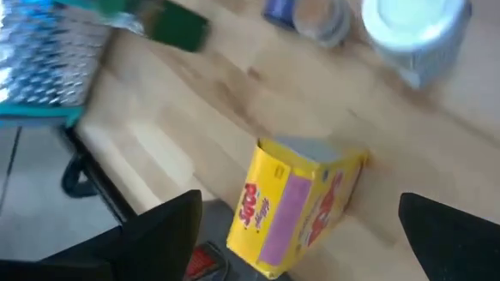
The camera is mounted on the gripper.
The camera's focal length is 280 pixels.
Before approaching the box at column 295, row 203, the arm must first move 0 millimetres left and 21 millimetres down.
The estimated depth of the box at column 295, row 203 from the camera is 150 millimetres.
